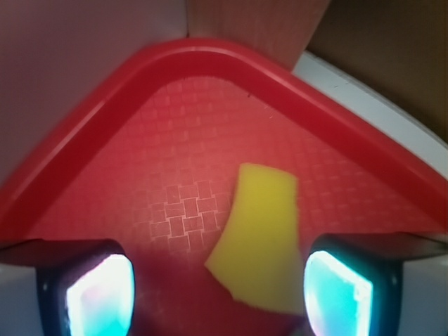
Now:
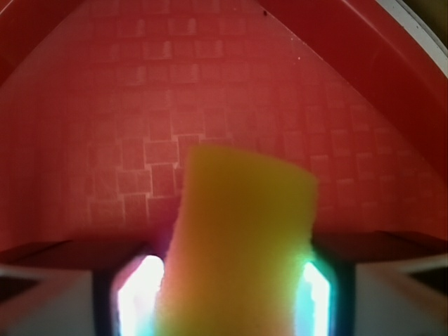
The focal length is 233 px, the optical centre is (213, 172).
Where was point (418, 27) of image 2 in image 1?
[348, 83]
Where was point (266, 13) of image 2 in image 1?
[249, 96]
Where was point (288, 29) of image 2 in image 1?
[262, 102]
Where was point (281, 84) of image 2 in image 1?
[262, 132]
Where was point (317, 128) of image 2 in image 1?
[286, 154]
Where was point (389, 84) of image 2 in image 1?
[323, 124]
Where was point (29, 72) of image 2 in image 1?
[123, 137]
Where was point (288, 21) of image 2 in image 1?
[262, 98]
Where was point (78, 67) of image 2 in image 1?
[151, 134]
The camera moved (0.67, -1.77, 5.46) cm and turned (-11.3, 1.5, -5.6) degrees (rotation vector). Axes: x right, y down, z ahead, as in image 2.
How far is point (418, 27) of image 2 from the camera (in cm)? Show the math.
In image 1: (348, 83)
Lens distortion: too large to triangulate
Estimated depth ≈ 8.6 cm
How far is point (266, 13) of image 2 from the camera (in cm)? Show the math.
In image 1: (249, 96)
Lens distortion: too large to triangulate
Estimated depth ≈ 7.5 cm
